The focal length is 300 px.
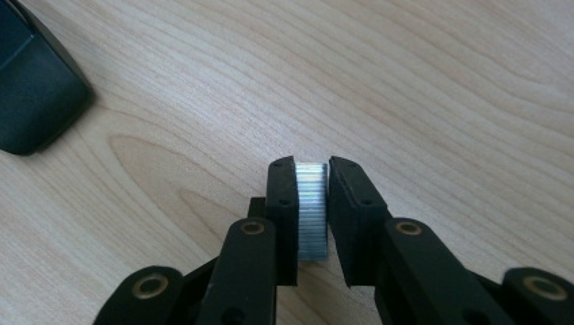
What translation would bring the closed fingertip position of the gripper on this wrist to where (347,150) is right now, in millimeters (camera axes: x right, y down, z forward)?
(16, -11, 10)

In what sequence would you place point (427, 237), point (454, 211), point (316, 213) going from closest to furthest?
point (427, 237) → point (316, 213) → point (454, 211)

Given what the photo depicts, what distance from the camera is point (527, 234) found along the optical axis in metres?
0.115

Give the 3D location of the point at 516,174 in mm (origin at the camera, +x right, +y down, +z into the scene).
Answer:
(95, 5, 120)

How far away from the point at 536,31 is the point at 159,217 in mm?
185

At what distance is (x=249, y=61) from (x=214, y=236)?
3.02 inches

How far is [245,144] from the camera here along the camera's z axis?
0.124 m

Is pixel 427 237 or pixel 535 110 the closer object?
pixel 427 237

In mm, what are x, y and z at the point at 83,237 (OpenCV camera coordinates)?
(-81, 30, 117)

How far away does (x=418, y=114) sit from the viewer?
0.126m

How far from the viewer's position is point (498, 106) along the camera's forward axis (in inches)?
4.97

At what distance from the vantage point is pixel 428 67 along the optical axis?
0.130m

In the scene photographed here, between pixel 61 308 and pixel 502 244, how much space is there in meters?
0.172

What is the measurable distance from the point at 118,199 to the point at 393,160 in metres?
0.114

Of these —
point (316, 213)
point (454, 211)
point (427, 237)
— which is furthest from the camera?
point (454, 211)

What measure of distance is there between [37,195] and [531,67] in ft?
0.718

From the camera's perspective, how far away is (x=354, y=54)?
132 mm

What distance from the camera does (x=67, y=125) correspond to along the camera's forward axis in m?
0.123

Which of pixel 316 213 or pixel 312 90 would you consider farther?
pixel 312 90

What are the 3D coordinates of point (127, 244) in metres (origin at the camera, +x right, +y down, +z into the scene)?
(-0.063, 0.033, 0.116)

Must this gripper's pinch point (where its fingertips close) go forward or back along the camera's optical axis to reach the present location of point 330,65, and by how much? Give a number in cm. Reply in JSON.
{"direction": "forward", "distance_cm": 1.8}

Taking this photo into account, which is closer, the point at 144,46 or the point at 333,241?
the point at 333,241

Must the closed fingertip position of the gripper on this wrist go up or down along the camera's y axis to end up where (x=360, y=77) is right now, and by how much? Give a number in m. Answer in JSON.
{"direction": "up", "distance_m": 0.044}

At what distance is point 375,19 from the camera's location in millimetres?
135

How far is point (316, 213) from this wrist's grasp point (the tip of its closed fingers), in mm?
21

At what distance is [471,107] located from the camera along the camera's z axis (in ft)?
0.414

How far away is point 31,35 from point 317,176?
127mm
